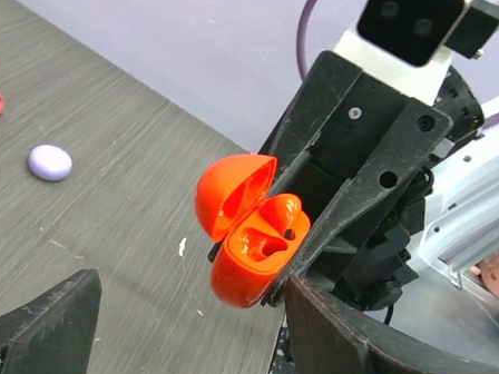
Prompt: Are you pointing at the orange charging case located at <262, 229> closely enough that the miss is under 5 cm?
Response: Yes.

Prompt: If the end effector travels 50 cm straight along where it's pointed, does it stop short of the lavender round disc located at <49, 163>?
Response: No.

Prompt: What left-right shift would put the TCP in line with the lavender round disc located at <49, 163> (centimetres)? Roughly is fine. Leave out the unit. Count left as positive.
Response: 17

